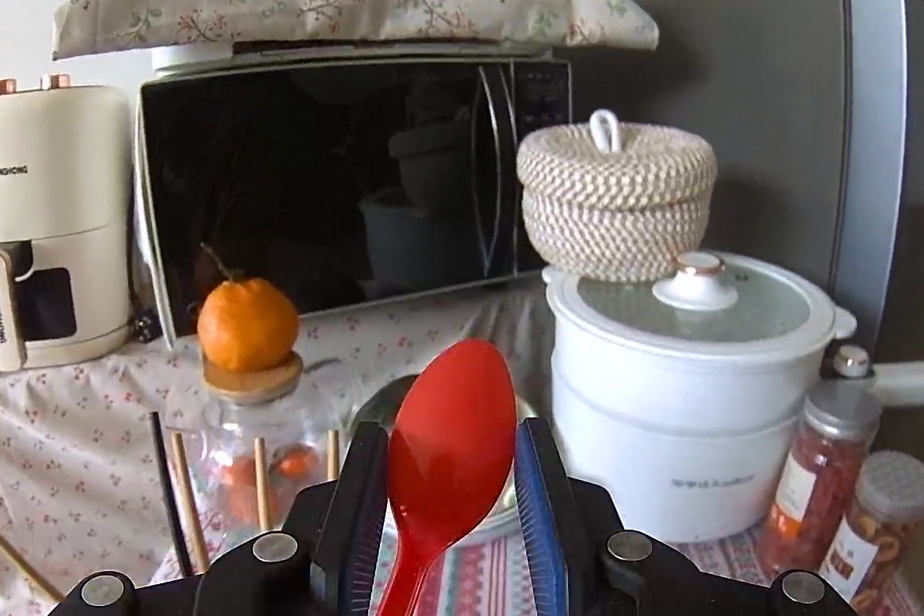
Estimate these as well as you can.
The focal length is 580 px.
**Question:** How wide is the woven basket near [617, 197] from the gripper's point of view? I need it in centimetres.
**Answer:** 15.9 cm

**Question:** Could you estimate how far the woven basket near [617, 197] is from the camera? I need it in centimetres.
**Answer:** 40.1 cm

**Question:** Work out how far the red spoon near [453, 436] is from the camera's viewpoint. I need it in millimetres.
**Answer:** 118 mm

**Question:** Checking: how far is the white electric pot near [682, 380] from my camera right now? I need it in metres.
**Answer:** 0.344 m

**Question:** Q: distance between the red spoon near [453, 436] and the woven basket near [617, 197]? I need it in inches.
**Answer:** 12.6 in

